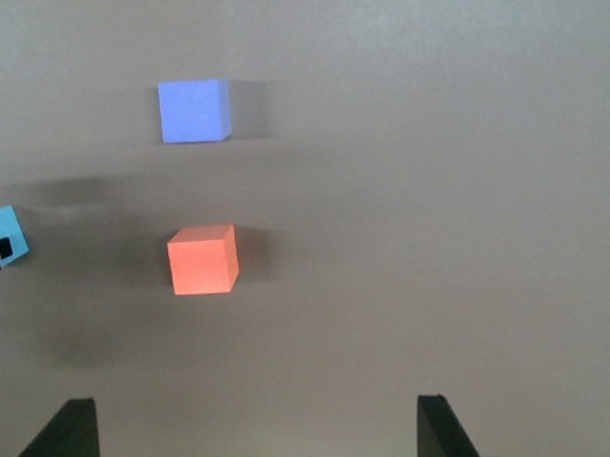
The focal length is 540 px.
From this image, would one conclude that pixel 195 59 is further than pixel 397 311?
No

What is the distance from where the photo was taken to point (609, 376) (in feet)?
2.184

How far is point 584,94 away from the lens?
56.9cm

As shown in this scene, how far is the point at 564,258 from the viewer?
24.59 inches

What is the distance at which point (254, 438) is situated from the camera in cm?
71.9

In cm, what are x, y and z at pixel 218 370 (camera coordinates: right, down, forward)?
(-11.1, 18.0, 69.2)

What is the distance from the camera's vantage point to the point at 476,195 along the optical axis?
0.608 metres

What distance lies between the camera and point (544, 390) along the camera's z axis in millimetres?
676

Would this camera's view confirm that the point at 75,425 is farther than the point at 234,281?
No

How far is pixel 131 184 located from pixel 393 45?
33.2 cm

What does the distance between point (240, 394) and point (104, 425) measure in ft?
0.633

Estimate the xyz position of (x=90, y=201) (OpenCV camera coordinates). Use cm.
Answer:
(-25.3, -3.2, 63.3)

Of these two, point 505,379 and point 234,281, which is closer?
point 234,281

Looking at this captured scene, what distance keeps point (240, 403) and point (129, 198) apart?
296 millimetres

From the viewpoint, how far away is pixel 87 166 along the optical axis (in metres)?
0.620

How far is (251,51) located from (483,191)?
0.974ft

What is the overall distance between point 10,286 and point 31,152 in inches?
6.97

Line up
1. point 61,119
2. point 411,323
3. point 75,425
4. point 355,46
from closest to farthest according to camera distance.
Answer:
point 75,425
point 355,46
point 61,119
point 411,323

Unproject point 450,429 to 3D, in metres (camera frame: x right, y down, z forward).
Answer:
(0.034, 0.047, 0.129)

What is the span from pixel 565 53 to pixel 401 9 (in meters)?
0.177

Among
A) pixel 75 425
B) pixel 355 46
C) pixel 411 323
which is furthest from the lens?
pixel 411 323

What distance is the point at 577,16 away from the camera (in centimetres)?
54.6

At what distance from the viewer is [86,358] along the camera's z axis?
69.5 cm
